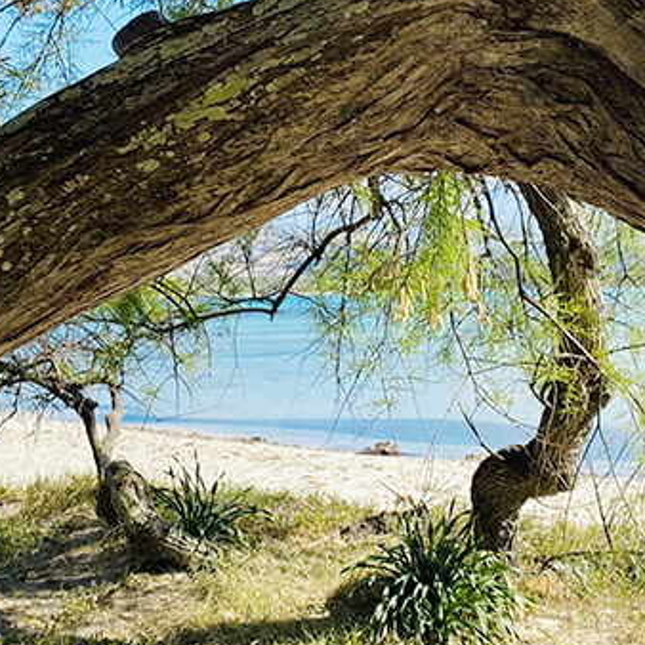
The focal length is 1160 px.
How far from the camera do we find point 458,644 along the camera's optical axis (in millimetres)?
5183

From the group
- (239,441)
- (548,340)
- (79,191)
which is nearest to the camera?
(79,191)

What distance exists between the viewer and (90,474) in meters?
8.08

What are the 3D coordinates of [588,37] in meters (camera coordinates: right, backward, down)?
(0.30, -1.26, -0.32)

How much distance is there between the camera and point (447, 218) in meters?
4.13

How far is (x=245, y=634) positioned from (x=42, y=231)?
4.36 m

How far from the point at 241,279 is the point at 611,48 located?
14.4 ft

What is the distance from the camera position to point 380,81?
4.24 feet

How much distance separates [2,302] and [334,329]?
148 inches

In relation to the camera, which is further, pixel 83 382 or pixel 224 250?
pixel 83 382

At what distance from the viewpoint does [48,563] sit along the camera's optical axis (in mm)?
6505

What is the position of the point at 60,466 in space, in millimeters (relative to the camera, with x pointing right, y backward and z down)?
(-2054, -9221, 1110)

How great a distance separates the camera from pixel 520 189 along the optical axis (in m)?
4.29

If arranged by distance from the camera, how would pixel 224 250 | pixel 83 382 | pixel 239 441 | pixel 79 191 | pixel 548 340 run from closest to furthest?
1. pixel 79 191
2. pixel 548 340
3. pixel 224 250
4. pixel 83 382
5. pixel 239 441

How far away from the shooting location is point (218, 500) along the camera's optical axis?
22.7ft

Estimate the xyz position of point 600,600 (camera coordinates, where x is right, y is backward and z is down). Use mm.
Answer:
(1320, -5720, 1305)

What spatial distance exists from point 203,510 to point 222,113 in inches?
217

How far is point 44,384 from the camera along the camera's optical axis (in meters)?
6.34

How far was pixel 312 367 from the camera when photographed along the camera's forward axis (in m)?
5.72

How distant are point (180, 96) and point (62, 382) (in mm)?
5305

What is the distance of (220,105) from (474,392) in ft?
10.5

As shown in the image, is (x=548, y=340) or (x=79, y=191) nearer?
(x=79, y=191)

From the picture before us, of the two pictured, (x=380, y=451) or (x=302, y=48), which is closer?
(x=302, y=48)
